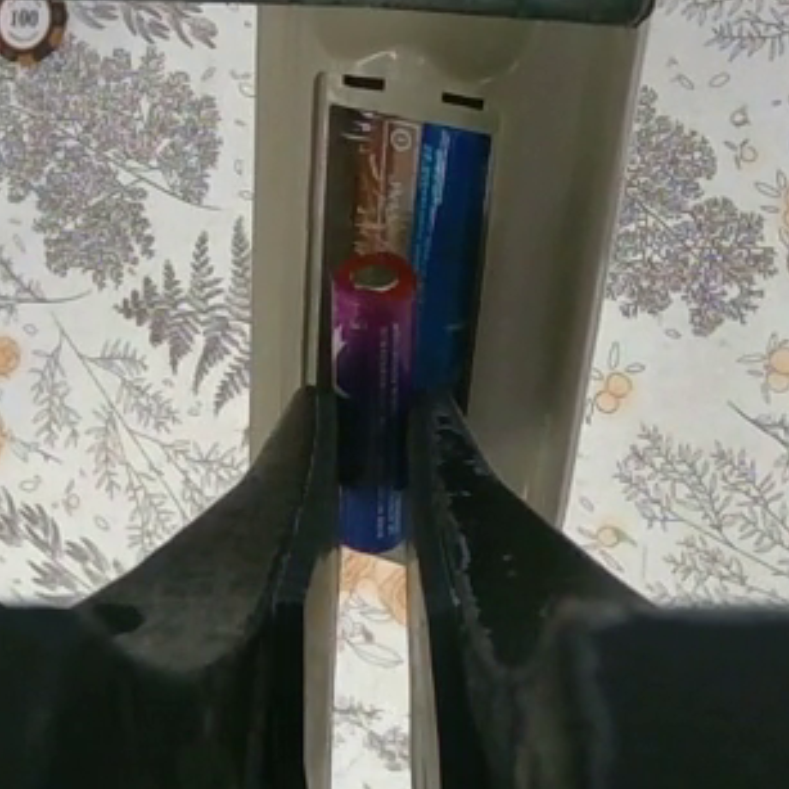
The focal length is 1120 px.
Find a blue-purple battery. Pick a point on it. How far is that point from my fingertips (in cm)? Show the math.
Where the fingertips would meet: pixel (374, 409), depth ≈ 14.9 cm
Blue-purple battery: pixel (373, 283), depth ≈ 14.0 cm
Ahead = object depth - fingertip depth = 14.0 - 14.9 = -0.9 cm
Right of the fingertips ≈ 0.0 cm
Down from the fingertips ≈ -1.7 cm
Distance = √(ahead² + right² + down²) = √((-0.9)² + 0.0² + (-1.7)²) = 1.9 cm
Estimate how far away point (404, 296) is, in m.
0.139
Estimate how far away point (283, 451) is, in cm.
11.7
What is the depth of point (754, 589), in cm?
41.4
